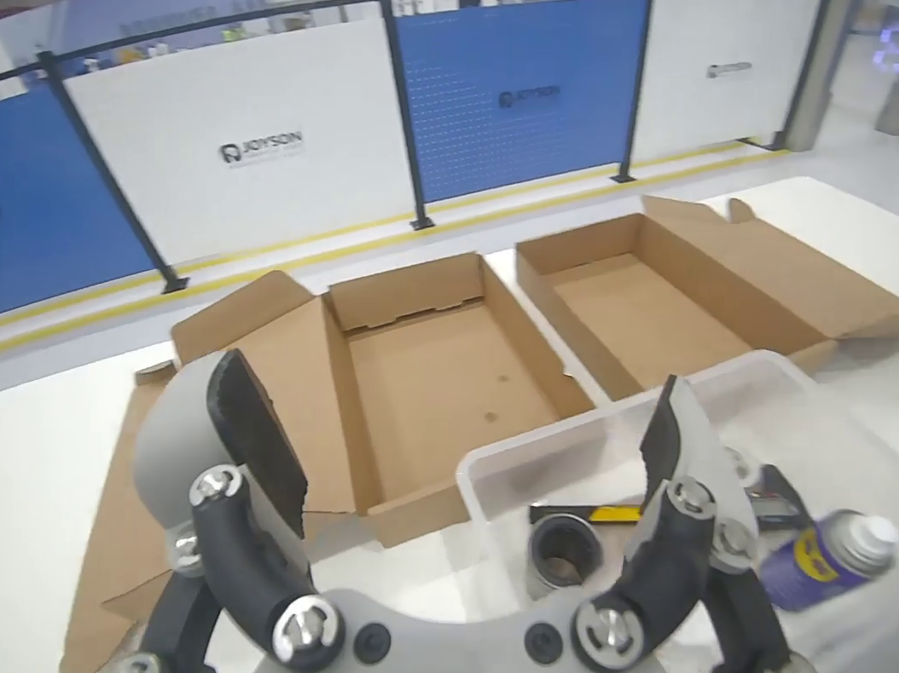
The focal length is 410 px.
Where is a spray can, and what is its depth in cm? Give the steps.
Pixel: (846, 548)
Opposite edges: (813, 524), (846, 590)
Size in pixels = √((846 − 813)² + (590 − 524)²) = 74 px
Physical size ≈ 4.3 cm
Depth = focal length × physical size ÷ size in pixels = 410 × 4.3 ÷ 74 = 23.8 cm
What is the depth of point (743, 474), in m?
0.365
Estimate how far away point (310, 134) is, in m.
2.106
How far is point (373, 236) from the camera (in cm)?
247.1
